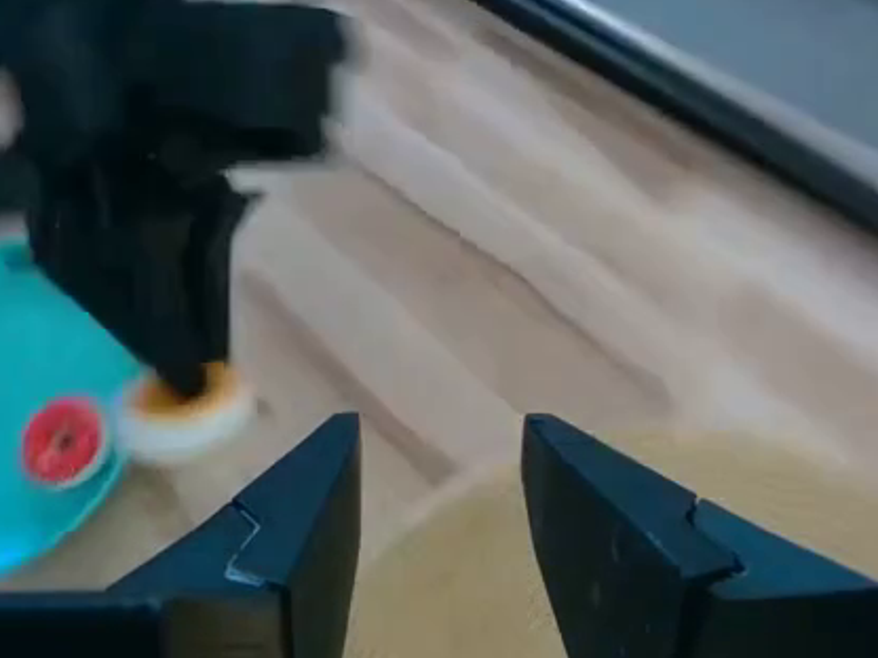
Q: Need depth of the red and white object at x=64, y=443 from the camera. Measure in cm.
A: 36 cm from the camera.
